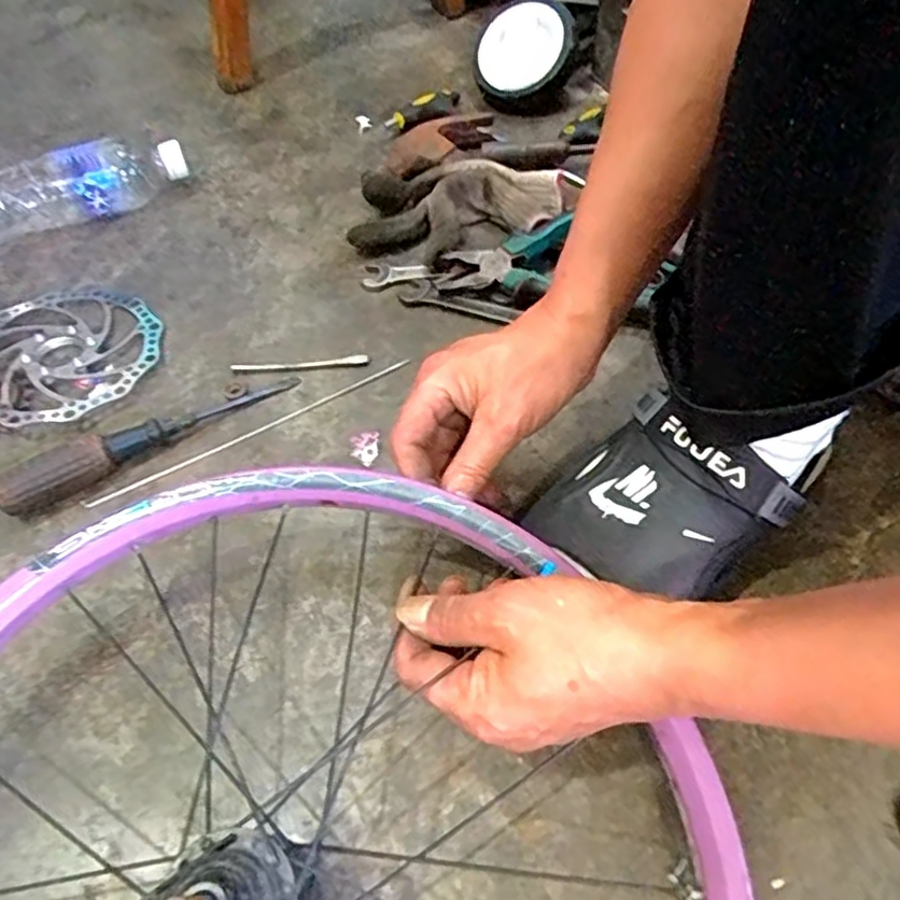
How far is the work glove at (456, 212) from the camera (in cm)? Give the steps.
Edge pixels: (348, 243), (557, 172)
Physical span across the view ≈ 19.4 cm
Span in the image = √((557 - 348)² + (243 - 172)²) = 221 px
Focal length ≈ 690 px
Distance = focal length × physical span / span in the image = 690 × 19.4 / 221 = 60.6 cm
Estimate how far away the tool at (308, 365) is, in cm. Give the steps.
Edge pixels: (230, 369), (370, 360)
Physical span across the view ≈ 10.9 cm
Span in the image = √((370 - 230)² + (369 - 360)²) = 140 px
Distance = focal length × physical span / span in the image = 690 × 10.9 / 140 = 53.7 cm
